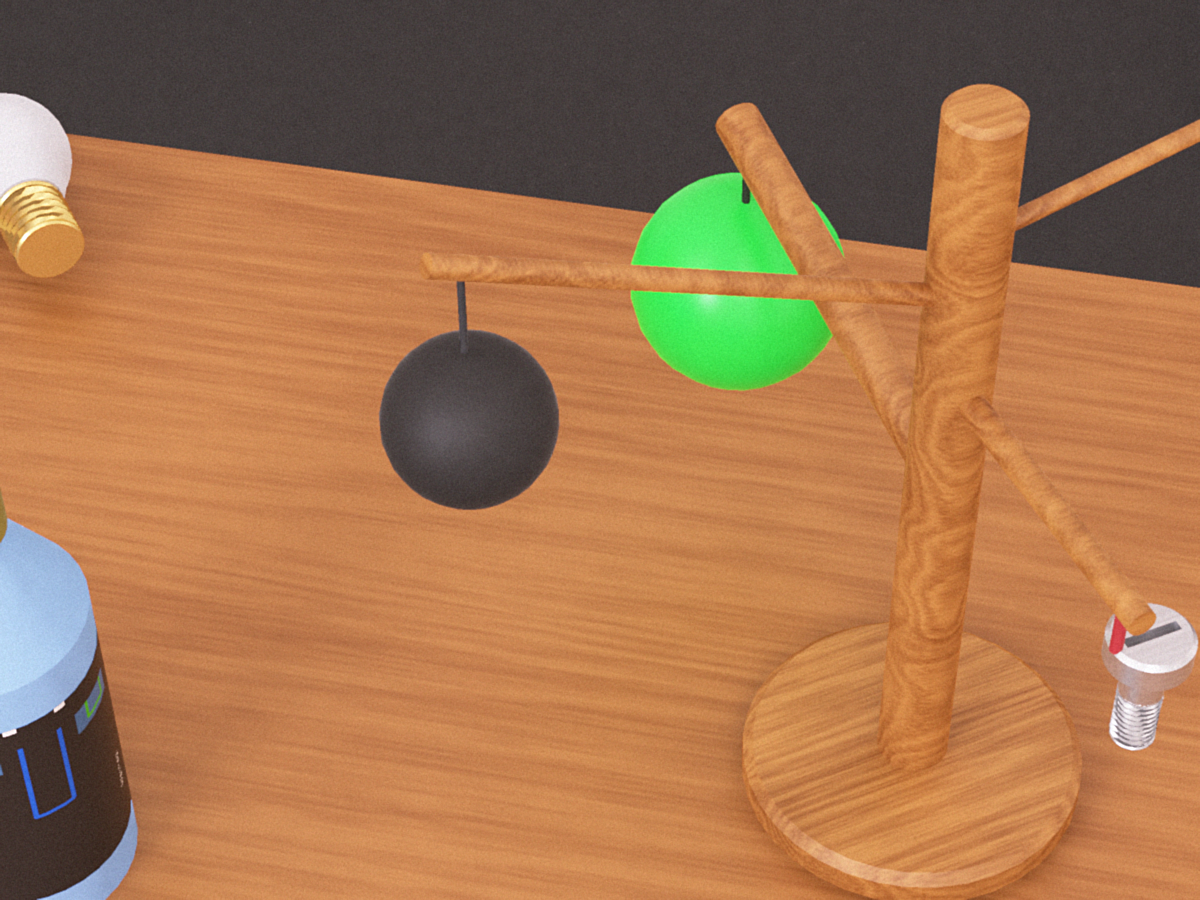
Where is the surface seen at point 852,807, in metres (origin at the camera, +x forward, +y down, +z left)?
(0.816, 0.105, -0.074)

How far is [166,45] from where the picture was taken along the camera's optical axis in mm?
2219

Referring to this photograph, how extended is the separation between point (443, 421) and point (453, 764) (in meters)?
0.232

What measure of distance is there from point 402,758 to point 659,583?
0.107m

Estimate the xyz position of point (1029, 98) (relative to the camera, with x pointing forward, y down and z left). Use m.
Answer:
(2.163, -0.274, -0.335)

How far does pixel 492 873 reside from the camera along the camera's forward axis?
0.817m

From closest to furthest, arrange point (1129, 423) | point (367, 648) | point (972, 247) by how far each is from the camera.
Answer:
point (972, 247) < point (367, 648) < point (1129, 423)

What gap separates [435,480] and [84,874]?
8.67 inches

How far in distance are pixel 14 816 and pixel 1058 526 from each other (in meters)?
0.298

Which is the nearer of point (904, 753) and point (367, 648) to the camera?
point (904, 753)

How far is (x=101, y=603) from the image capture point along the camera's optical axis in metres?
0.893

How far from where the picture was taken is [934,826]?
811 millimetres

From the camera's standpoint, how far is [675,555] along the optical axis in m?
0.906

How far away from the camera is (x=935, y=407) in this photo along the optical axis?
0.720 m

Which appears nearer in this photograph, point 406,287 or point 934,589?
point 934,589

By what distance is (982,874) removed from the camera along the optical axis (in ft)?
2.628

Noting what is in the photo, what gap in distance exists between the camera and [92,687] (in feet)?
2.499

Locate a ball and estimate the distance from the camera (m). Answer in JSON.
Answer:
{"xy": [719, 323], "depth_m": 0.824}
